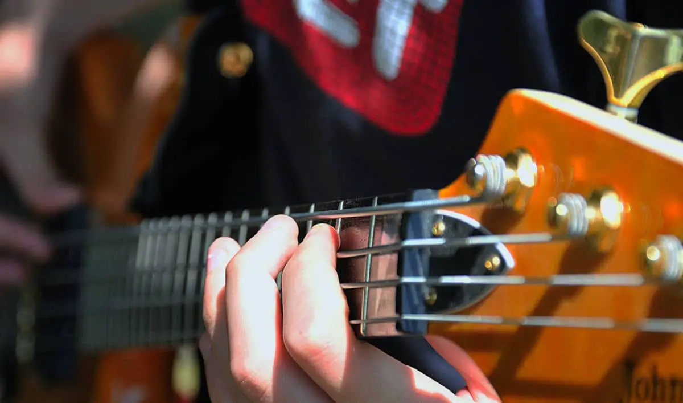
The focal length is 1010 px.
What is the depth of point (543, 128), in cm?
28.7
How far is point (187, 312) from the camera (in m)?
0.459
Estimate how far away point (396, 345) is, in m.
0.320
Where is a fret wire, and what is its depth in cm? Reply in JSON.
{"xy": [367, 269], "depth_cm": 29.9}
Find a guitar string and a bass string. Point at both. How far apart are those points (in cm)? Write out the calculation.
Guitar string: at (260, 219), depth ~ 35.8 cm
Bass string: at (386, 283), depth ~ 29.4 cm
Difference across the image ~ 4.5 cm
Depth difference = 35.8 - 29.4 = 6.4 cm
Distance = sqrt(difference across the image**2 + depth difference**2) = sqrt(4.5**2 + 6.4**2) = 7.8 cm
